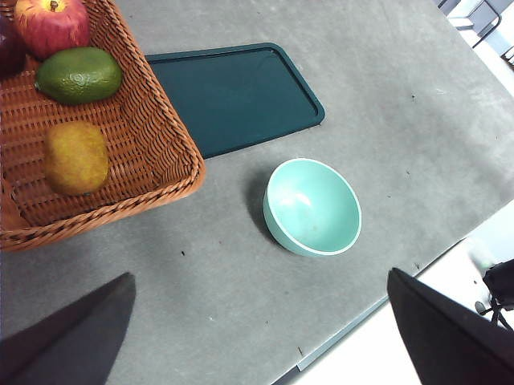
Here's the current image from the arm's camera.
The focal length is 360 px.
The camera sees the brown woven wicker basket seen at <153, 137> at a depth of 0.39 m.
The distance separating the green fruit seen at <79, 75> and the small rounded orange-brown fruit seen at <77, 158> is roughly 0.10 m.
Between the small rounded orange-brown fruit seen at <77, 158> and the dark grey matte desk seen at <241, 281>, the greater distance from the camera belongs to the dark grey matte desk.
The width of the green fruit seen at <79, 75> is 0.06 m.
